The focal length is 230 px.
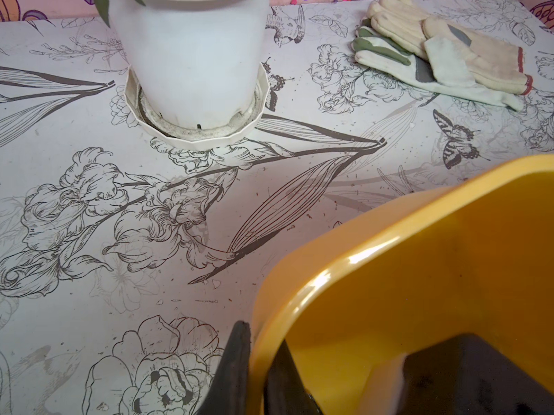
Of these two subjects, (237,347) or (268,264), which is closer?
(237,347)

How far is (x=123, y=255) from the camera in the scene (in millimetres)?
201

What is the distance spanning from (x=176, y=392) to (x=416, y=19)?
1.837ft

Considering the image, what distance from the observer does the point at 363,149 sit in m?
0.293

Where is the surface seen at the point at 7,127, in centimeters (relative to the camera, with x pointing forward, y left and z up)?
(22.9, 29.2, 8.1)

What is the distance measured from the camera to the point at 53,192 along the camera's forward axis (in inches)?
8.31

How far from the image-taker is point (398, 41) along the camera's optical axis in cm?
35.8

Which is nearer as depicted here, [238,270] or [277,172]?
[238,270]

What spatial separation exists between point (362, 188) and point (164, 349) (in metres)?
0.241

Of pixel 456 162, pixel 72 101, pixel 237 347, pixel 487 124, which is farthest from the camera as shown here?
pixel 487 124

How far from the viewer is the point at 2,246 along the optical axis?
18.7 centimetres

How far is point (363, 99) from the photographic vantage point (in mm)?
327

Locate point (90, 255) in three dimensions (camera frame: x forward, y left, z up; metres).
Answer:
(0.196, 0.166, -0.040)

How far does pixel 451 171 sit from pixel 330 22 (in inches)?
11.43

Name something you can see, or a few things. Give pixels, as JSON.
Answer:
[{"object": "storage box", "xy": [404, 215]}]

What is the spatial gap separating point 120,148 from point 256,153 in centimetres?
14.7

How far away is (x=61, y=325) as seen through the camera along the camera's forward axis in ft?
0.570

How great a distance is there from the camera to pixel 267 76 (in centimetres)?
29.3
